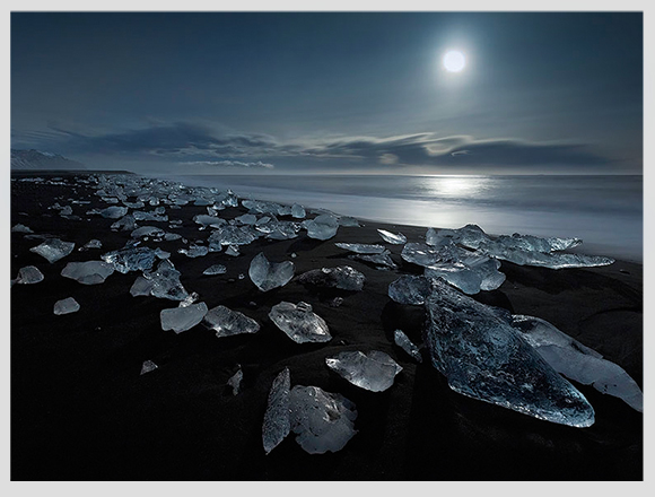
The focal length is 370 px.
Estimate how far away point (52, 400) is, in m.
1.43
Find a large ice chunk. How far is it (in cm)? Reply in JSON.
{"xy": [496, 362], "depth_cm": 155.8}
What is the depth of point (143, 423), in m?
1.34
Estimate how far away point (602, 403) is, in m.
1.49
